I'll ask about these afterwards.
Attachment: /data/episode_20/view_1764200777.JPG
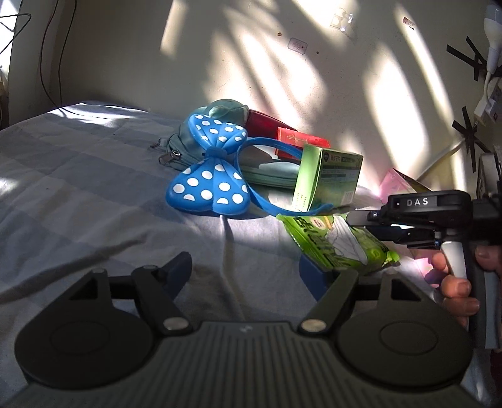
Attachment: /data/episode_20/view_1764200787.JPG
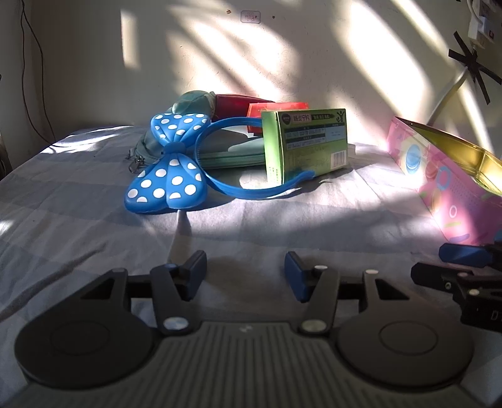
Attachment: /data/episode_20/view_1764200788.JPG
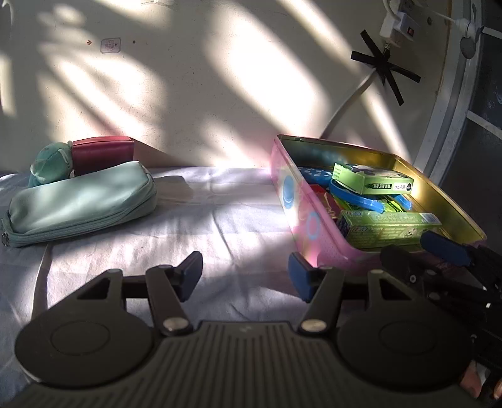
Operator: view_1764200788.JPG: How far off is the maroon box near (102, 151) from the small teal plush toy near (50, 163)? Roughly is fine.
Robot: About 8 cm
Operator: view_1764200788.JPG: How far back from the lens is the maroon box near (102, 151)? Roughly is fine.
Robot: About 29 cm
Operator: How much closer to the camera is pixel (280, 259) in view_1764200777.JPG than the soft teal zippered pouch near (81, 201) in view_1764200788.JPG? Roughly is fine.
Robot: 4 cm
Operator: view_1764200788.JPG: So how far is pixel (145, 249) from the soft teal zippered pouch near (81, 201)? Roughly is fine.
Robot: About 11 cm
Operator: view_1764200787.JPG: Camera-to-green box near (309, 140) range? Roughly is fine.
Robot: About 24 cm
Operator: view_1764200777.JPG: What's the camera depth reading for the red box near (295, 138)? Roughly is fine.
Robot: About 35 cm
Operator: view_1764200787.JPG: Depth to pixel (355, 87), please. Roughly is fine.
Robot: About 36 cm
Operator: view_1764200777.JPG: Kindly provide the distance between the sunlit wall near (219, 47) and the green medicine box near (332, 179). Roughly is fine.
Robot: About 32 cm
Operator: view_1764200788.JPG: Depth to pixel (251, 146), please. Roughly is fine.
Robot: About 42 cm
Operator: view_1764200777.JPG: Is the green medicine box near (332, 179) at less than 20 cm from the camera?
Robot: Nope
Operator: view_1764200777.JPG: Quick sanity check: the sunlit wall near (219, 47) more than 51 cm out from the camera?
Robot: Nope
